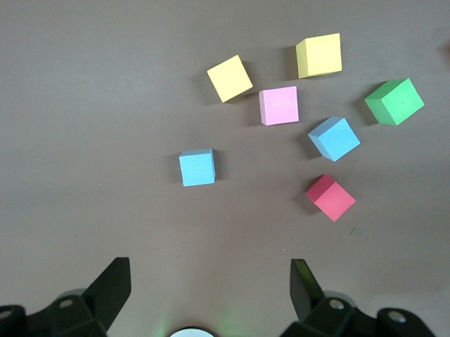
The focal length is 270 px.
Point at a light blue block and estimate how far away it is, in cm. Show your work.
Pixel: (333, 137)
Edges: (323, 122), (345, 153)
Apparent size = sqrt((345 - 323)**2 + (153 - 122)**2) = 38 px
Actual size ~ 7.5 cm
Distance from the camera = focal length * actual size / apparent size = 270 * 7.5 / 38 = 53.3 cm
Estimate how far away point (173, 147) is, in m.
0.57
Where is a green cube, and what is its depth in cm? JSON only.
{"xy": [396, 100], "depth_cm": 49.6}
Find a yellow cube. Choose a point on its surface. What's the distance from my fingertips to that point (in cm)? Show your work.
Where the fingertips would meet: at (210, 274), depth ~ 16.4 cm
Yellow cube: at (319, 52), depth ~ 47.4 cm
Forward = object depth - fingertip depth = 47.4 - 16.4 = 31.0 cm
Right of the fingertips ~ 17.2 cm
Down from the fingertips ~ -27.1 cm
Distance = sqrt(forward**2 + right**2 + down**2) = sqrt(31.0**2 + 17.2**2 + (-27.1)**2) = 44.6 cm
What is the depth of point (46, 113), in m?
0.55
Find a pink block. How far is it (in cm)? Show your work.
Pixel: (278, 104)
Edges: (277, 88), (281, 123)
Apparent size = sqrt((281 - 277)**2 + (123 - 88)**2) = 35 px
Actual size ~ 6.3 cm
Distance from the camera = focal length * actual size / apparent size = 270 * 6.3 / 35 = 48.6 cm
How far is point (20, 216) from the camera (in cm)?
59.8
